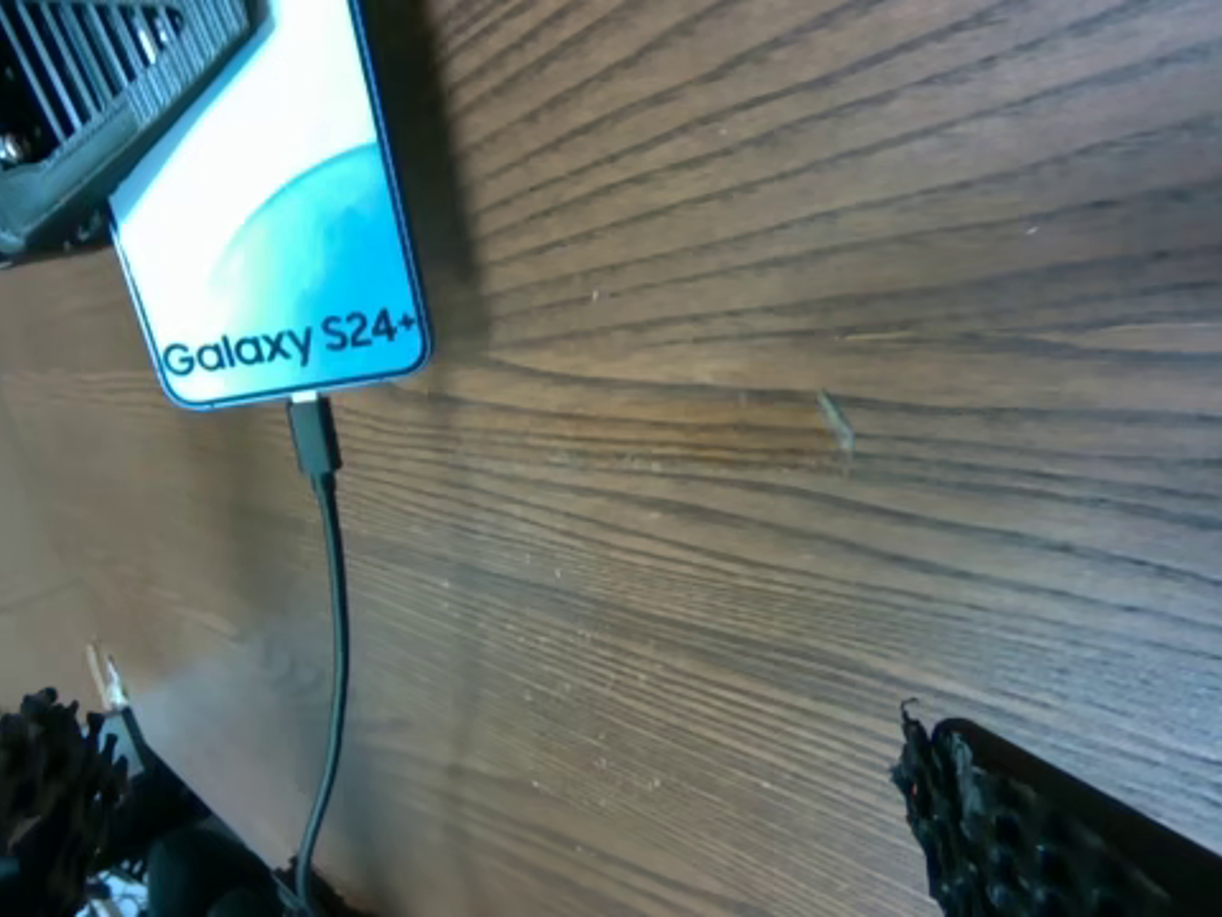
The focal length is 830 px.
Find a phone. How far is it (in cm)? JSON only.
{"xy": [260, 233], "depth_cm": 20.2}
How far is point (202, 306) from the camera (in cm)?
21.2
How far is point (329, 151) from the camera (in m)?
0.191
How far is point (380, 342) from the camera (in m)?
0.205
